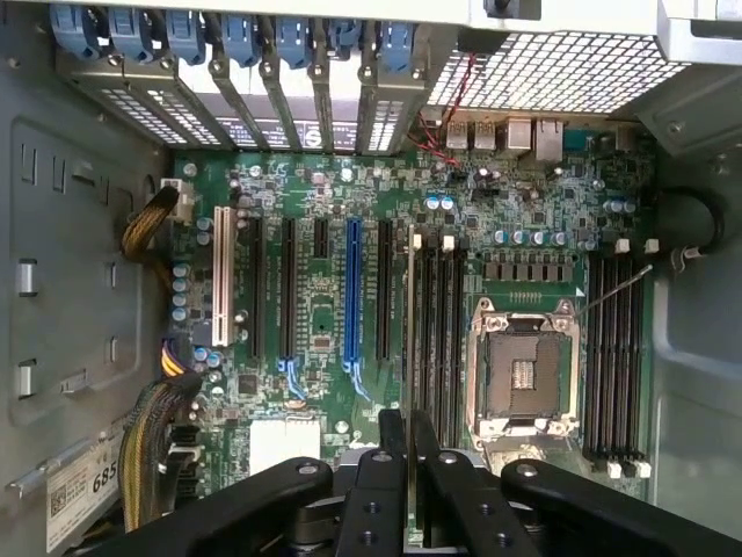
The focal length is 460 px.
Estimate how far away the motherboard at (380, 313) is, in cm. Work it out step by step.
Actual size: about 31.6 cm
Edge pixels: (171, 314), (647, 313)
Apparent size = sqrt((647 - 171)^2 + (314 - 313)^2) = 476 px
Distance = focal length * actual size / apparent size = 460 * 31.6 / 476 = 30.5 cm
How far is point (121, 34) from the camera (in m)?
0.167
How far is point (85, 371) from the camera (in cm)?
20.9
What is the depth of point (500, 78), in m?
0.225
